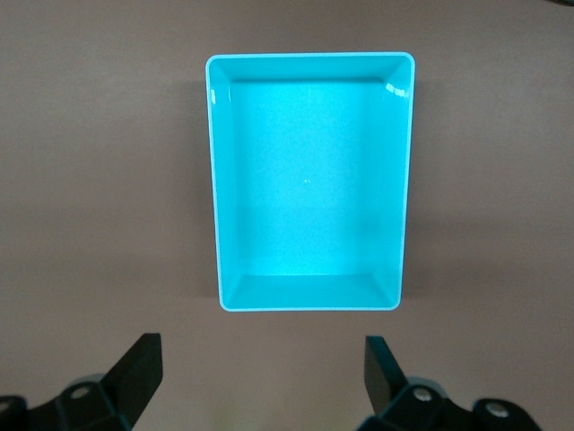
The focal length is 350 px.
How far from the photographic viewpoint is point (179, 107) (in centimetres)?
44.1

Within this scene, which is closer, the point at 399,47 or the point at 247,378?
the point at 399,47

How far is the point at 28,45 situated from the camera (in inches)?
16.96

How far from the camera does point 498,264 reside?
0.493 m

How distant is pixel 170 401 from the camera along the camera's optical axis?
1.791 feet

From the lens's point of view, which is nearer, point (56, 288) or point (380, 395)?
point (380, 395)

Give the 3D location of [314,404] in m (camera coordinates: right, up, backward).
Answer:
(0.040, -0.296, -0.545)

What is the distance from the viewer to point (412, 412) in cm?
9.7

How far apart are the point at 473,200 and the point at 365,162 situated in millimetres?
158

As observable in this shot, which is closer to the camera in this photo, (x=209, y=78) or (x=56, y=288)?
(x=209, y=78)

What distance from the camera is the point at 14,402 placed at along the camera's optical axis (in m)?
0.105

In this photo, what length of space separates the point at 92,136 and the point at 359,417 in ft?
1.870

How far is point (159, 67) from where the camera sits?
1.416 feet

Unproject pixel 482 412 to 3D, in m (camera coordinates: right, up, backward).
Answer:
(0.054, -0.055, -0.096)

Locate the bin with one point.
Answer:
(308, 292)

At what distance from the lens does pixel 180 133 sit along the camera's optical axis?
448 millimetres

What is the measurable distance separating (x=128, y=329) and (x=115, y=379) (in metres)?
0.458

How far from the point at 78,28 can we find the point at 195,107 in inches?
6.67
